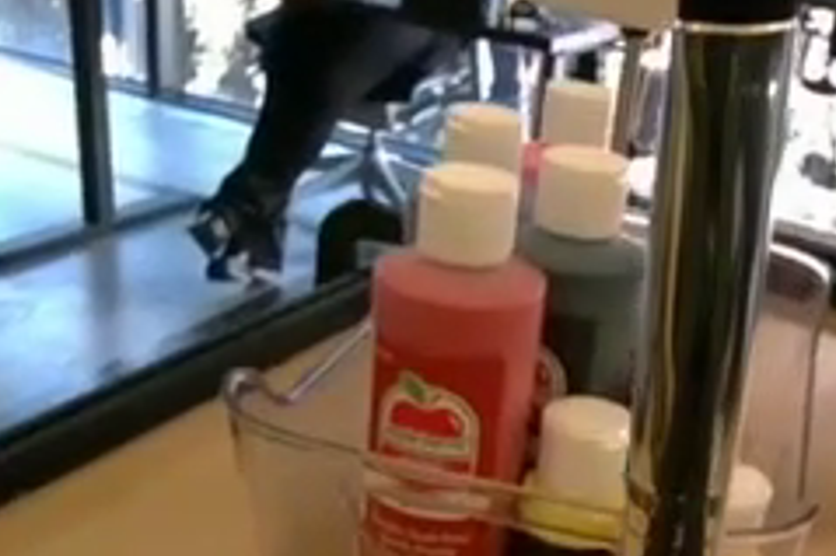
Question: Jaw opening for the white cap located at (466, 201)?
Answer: 26 millimeters

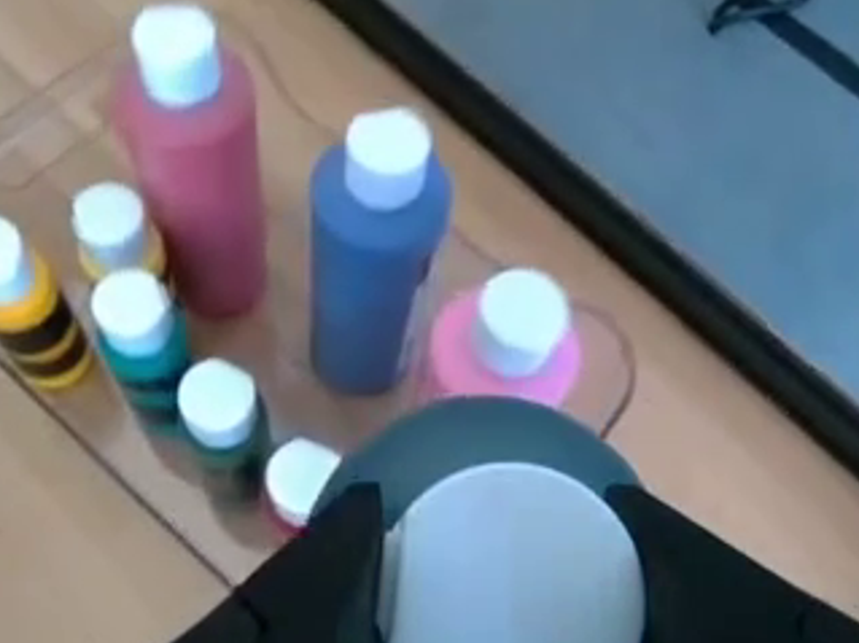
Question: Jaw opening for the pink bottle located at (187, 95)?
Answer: 46 millimeters

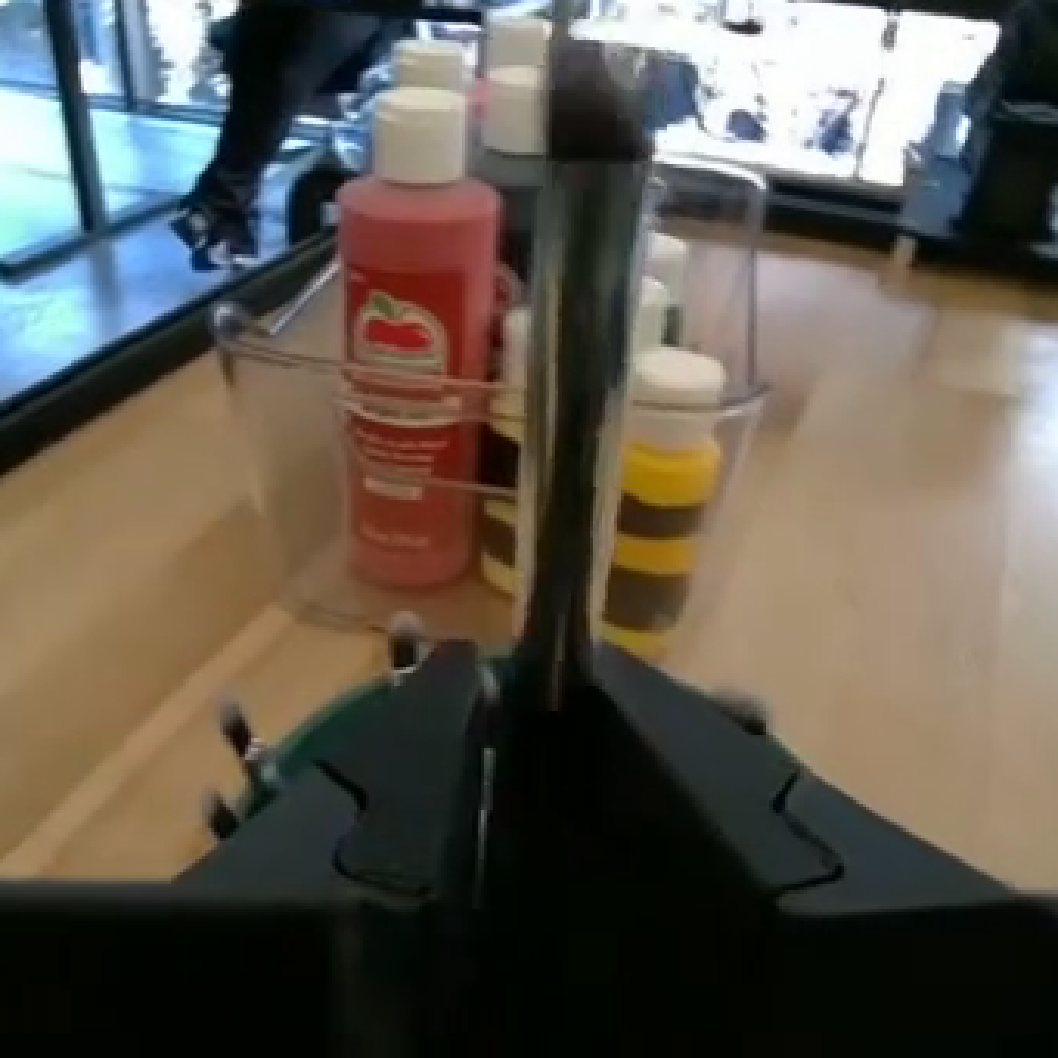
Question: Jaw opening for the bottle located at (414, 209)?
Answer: 45 millimeters

